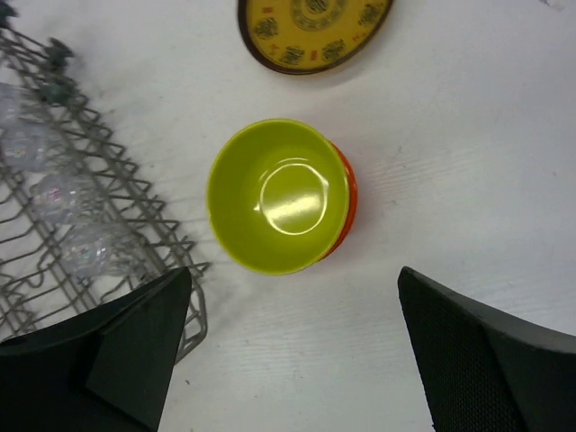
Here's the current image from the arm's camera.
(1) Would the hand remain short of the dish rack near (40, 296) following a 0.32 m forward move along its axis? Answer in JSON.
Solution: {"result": false}
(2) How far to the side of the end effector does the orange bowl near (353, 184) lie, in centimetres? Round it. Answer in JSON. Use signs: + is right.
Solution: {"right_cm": 4}
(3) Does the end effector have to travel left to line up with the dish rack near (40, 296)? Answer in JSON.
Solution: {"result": true}
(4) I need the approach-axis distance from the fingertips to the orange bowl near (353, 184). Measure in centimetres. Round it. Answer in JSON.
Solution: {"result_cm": 11}
